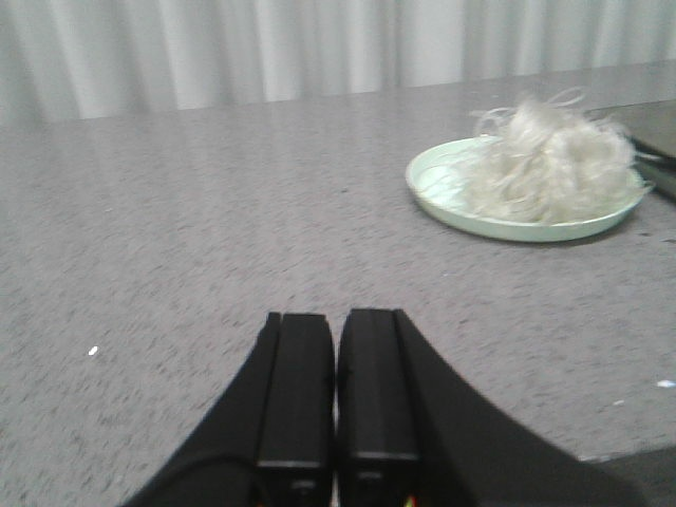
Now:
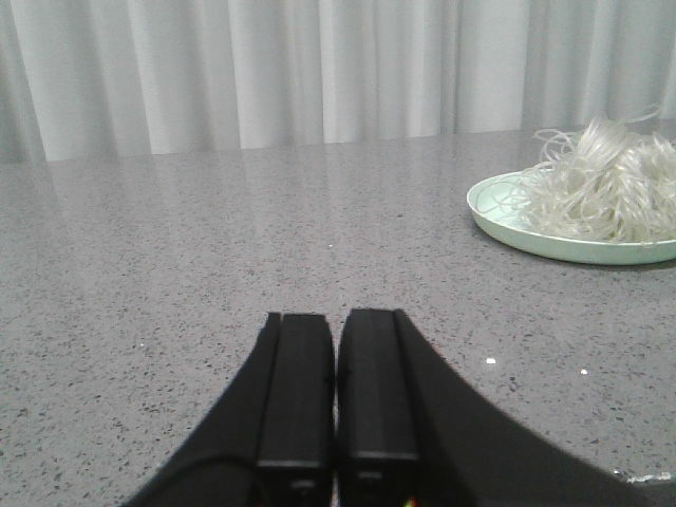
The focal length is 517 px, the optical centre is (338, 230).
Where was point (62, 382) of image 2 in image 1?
[16, 401]
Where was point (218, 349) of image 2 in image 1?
[170, 351]
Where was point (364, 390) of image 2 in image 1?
on the gripper
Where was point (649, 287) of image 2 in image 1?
[572, 265]
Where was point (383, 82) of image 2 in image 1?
[323, 36]
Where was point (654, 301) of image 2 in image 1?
[576, 280]
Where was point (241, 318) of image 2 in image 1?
[190, 317]
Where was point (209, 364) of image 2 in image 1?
[163, 372]
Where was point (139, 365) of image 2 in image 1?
[92, 378]
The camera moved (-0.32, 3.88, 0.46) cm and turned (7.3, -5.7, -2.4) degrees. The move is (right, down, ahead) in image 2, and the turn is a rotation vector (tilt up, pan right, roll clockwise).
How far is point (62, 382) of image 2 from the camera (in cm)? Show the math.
Same point in image 1: (16, 401)
Lens distortion: small
Without the rotation = (16, 401) rotated by (-7.3, 5.7, 2.4) degrees = (62, 453)
Parallax in y = 453 − 382 = 71 px
Pixels from centre = 453 − 230 = 223 px
Depth = (focal length × move down − pixels from centre × move ahead) ÷ parallax = (517 × 3.88 − 223 × 0.46) ÷ 71 = (2005.96 − 102.58) ÷ 71 = 1903.38 ÷ 71 = 26.8 cm
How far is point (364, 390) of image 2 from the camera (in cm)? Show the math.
Same point in image 1: it moves with the camera, so can't triangulate
Depth ≈ 8.8 cm
